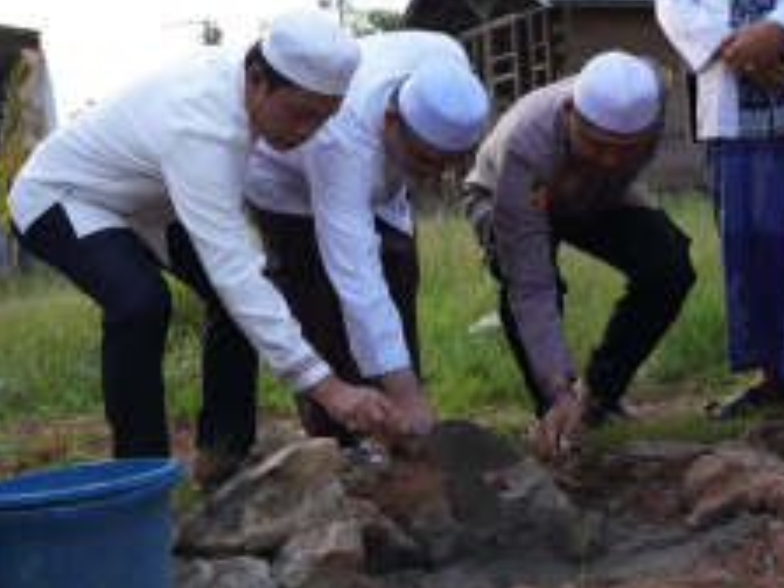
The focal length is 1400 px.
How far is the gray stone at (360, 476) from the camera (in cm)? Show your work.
Edges: (355, 449), (355, 496)
True size: about 13.1 cm
Size in the image = 496 - 449 = 47 px
Distance from the camera = focal length * true size / size in the image = 1400 * 13.1 / 47 = 390.2 cm
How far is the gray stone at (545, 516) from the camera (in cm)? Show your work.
Edges: (504, 473), (596, 555)
True size: about 30.6 cm
Size in the image = sqrt((596 - 504)^2 + (555 - 473)^2) = 123 px
Distance from the camera = focal length * true size / size in the image = 1400 * 30.6 / 123 = 348.3 cm
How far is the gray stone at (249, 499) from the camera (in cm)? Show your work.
Edges: (174, 550), (339, 467)
True size: about 43.2 cm
Size in the image = sqrt((339 - 174)^2 + (550 - 467)^2) = 185 px
Distance from the camera = focal length * true size / size in the image = 1400 * 43.2 / 185 = 326.9 cm
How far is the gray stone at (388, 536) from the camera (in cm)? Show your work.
Edges: (356, 498), (378, 574)
True size: about 19.4 cm
Size in the image = sqrt((378 - 356)^2 + (574 - 498)^2) = 79 px
Distance from the camera = focal length * true size / size in the image = 1400 * 19.4 / 79 = 343.8 cm
